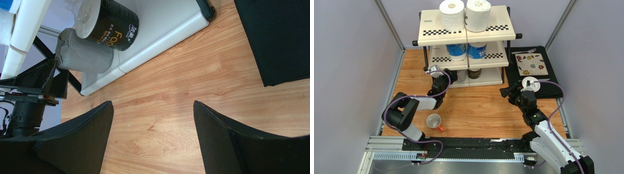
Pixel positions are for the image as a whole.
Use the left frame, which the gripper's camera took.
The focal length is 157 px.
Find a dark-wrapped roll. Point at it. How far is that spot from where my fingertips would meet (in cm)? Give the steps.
Where the fingertips would meet: pixel (152, 104), depth ≈ 14.9 cm
Dark-wrapped roll: pixel (112, 25), depth ≈ 31.5 cm
Ahead = object depth - fingertip depth = 31.5 - 14.9 = 16.6 cm
Right of the fingertips ≈ -8.0 cm
Down from the fingertips ≈ -14.1 cm
Straight-line distance = sqrt(ahead^2 + right^2 + down^2) = sqrt(16.6^2 + (-8.0)^2 + (-14.1)^2) = 23.2 cm
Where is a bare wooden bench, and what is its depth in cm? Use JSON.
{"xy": [174, 119], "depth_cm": 29.4}
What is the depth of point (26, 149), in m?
0.051
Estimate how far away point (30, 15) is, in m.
0.188
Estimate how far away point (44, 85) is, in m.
0.325
